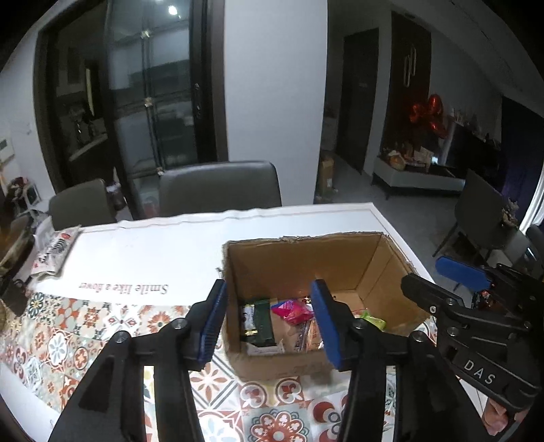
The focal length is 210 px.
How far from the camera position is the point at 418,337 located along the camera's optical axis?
0.214 feet

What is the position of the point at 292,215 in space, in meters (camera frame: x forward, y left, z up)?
(0.565, -0.063, 0.042)

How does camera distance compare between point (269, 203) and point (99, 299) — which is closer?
point (99, 299)

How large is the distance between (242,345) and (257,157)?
1157mm

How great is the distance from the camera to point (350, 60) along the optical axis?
2.116 metres

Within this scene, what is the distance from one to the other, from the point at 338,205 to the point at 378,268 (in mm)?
342

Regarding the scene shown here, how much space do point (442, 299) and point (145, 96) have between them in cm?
150.4

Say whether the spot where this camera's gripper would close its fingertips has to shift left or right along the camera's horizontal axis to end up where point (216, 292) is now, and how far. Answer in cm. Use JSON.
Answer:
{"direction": "left", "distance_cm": 2.8}

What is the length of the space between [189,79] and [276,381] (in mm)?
1404

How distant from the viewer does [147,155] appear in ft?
3.926

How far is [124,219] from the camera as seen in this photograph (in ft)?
5.510

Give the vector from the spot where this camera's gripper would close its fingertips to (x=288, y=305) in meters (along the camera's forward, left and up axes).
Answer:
(0.180, -0.030, -0.080)

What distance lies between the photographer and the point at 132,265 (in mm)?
411

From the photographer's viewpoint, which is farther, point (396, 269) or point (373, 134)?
point (373, 134)

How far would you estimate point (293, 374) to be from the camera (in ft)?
0.747

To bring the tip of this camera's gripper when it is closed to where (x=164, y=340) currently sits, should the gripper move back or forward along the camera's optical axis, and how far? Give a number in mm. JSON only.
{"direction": "back", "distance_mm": 63}

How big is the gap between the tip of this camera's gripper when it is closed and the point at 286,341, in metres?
0.209

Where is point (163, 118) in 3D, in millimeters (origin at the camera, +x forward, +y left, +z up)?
(1060, 669, 716)

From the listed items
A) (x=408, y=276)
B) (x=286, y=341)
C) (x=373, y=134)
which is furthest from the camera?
(x=373, y=134)

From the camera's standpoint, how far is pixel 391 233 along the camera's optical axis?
51.0 centimetres

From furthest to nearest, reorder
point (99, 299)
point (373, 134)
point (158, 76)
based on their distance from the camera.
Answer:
1. point (373, 134)
2. point (158, 76)
3. point (99, 299)

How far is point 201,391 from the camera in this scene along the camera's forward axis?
22.7 centimetres

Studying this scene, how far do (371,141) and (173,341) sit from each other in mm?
2774

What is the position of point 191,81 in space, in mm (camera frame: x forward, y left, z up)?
(934, 458, 881)

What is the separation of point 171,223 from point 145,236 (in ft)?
0.270

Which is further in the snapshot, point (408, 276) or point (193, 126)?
point (193, 126)

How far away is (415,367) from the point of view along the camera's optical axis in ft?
0.168
